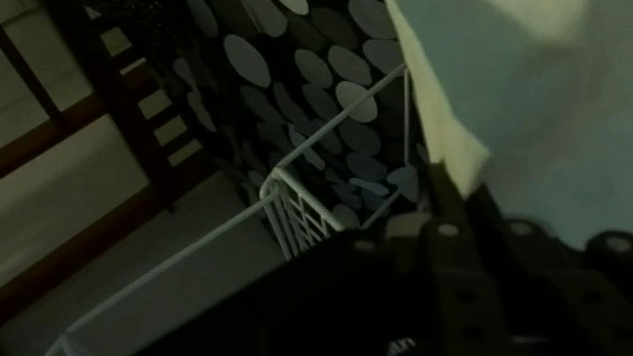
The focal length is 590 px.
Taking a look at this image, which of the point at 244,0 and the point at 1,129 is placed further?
the point at 1,129

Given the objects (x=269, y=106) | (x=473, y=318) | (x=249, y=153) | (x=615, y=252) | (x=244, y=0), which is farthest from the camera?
(x=249, y=153)

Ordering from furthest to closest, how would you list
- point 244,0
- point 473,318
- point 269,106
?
point 269,106, point 244,0, point 473,318

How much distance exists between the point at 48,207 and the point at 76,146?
19.1 centimetres

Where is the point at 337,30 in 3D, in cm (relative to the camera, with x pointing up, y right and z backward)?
(14.7, 2.1, -58.0)

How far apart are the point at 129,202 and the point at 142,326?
13.27 inches

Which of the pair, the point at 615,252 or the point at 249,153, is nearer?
the point at 615,252

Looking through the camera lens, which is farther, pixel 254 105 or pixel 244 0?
pixel 254 105

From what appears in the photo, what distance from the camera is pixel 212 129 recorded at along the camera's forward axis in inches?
47.49

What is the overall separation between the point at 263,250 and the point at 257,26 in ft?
2.774

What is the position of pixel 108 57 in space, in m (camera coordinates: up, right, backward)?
(0.258, -0.442, -1.263)

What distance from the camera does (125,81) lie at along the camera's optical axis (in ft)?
4.345

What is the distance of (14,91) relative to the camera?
2024 millimetres

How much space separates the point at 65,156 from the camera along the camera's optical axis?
1.732 metres

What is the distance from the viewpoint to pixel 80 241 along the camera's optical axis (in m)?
1.533

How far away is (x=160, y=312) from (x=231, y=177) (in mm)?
361

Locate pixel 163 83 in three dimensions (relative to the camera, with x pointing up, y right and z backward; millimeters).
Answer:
(209, -338, -1314)

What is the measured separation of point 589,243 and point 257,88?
752 millimetres

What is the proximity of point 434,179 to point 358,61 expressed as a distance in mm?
456

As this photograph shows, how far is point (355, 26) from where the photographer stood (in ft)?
1.814

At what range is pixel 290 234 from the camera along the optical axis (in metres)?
0.533

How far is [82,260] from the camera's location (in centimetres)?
155.0

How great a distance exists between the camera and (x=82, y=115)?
1368 millimetres
